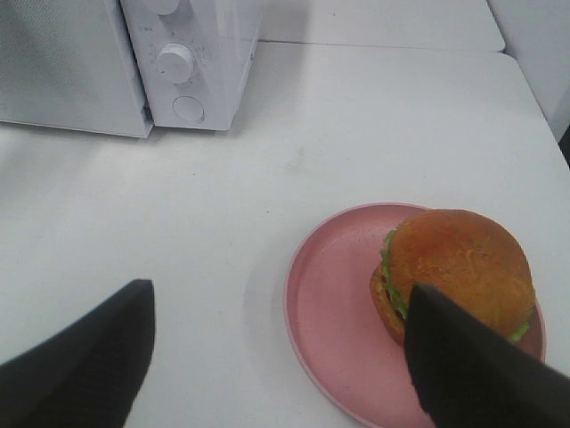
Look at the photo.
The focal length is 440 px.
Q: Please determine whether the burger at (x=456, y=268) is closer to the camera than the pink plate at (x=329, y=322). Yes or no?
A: yes
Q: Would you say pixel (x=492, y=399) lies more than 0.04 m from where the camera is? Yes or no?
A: yes
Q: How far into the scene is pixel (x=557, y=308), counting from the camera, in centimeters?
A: Depth: 39 cm.
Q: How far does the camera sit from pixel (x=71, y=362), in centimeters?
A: Around 7 cm.
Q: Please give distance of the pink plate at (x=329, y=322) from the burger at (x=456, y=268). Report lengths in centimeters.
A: roughly 12 cm
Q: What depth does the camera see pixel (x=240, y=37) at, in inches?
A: Approximately 22 in.
